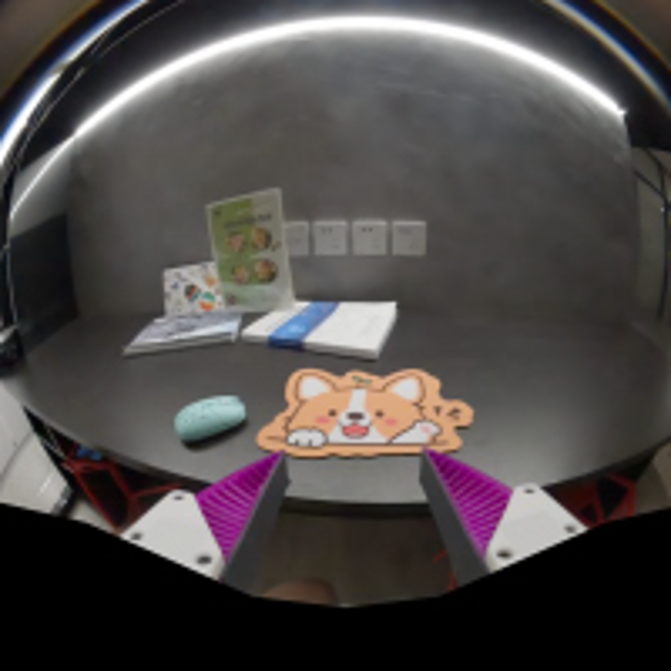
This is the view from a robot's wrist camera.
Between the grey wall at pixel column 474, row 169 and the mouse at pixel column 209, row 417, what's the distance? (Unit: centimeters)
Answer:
Roughly 81.8 centimeters
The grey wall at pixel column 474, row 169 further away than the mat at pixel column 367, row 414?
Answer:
Yes
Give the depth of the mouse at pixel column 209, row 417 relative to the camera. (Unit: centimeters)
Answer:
Roughly 34.4 centimeters
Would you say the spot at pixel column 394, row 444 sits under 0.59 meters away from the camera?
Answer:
Yes
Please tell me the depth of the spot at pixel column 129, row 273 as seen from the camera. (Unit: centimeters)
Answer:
Roughly 85.1 centimeters
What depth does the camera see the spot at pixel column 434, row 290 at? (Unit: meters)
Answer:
Roughly 0.777 meters
